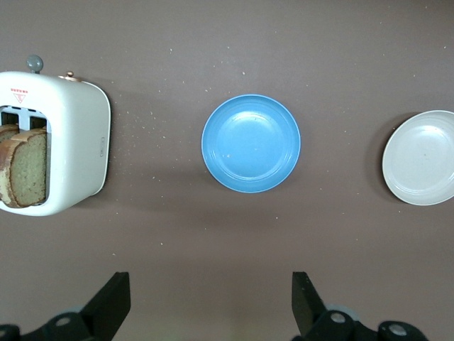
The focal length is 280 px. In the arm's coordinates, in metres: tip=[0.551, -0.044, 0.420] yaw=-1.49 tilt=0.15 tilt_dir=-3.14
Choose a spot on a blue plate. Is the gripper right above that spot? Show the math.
Blue plate: pixel (250, 142)
Going straight down, the gripper lands at: (226, 155)
Gap right in the picture ~ 0.048 m
Gap up in the picture ~ 0.025 m
Picture right, in the arm's axes = (cos(yaw), sin(yaw)) = (cos(-1.49), sin(-1.49)) = (0.081, -0.997)
Picture up, in the arm's axes = (-sin(yaw), cos(yaw)) = (0.997, 0.081)
Move = gap right * picture right + gap up * picture up = 0.048 * (0.081, -0.997) + 0.025 * (0.997, 0.081) = (0.029, -0.046) m
Target = tip + move = (0.551, -0.044) + (0.029, -0.046) = (0.580, -0.090) m
Length of the move = sqrt(0.029**2 + (-0.046)**2) = 0.054 m
Lined up (within 0.02 m)? 0.054 >= 0.02, so no
